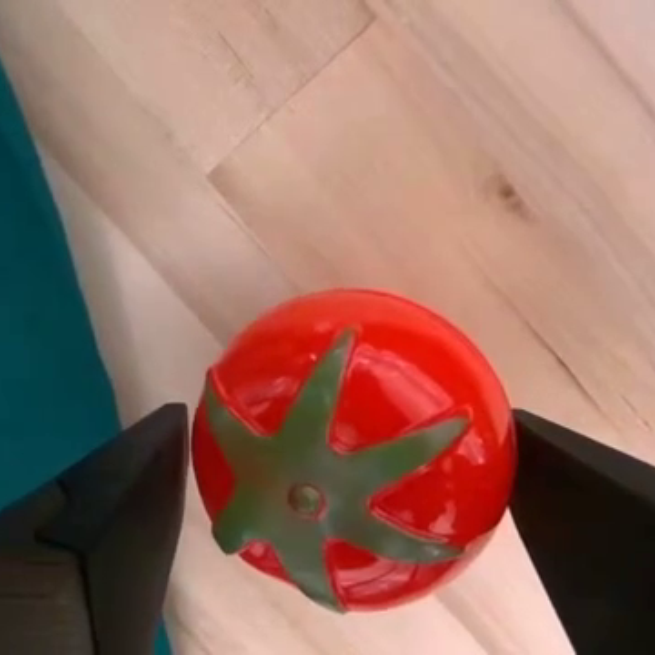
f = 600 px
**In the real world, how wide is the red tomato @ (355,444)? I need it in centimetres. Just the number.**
4.9

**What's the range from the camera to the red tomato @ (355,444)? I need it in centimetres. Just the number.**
8.3

